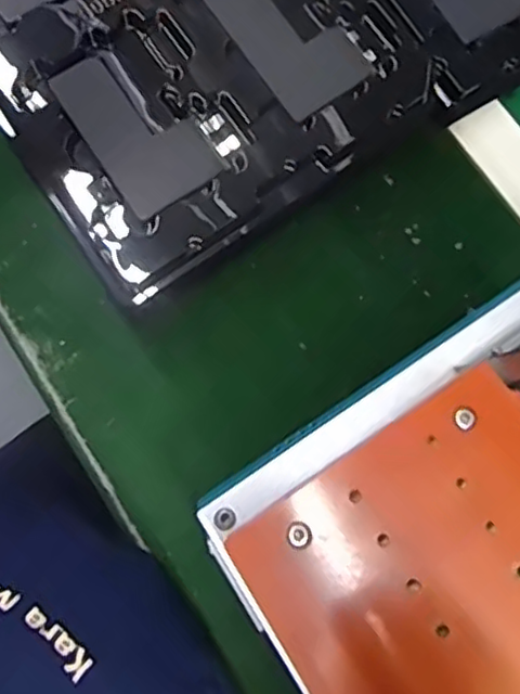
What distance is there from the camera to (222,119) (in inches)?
14.22

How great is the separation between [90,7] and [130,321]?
0.589 ft

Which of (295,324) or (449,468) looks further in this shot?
(295,324)

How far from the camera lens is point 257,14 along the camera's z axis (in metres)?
0.364

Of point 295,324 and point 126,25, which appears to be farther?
point 295,324

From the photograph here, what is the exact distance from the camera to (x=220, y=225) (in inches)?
13.85

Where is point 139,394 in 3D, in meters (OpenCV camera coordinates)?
(-0.071, 0.025, 0.410)

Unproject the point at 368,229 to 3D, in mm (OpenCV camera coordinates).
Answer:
(67, -74, 427)

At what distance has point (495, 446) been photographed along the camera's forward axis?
0.305 meters

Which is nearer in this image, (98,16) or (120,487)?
(98,16)

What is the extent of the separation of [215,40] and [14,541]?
0.265 m

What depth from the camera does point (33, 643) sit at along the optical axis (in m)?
0.241

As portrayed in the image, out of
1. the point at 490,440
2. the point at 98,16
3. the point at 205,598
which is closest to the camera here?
the point at 490,440

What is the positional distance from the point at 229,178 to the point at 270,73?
65 mm

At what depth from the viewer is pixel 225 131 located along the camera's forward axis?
361 millimetres

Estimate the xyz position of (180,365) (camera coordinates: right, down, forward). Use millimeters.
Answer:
(-47, 9, 412)

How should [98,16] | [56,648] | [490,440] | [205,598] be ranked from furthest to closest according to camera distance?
[205,598] > [98,16] > [490,440] > [56,648]

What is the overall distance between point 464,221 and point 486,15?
0.133m

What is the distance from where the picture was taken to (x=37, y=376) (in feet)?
1.333

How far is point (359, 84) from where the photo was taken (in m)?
0.365

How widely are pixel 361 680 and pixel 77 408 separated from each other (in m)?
0.201

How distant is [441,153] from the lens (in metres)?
0.430

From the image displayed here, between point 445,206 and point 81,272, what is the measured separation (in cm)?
22.8
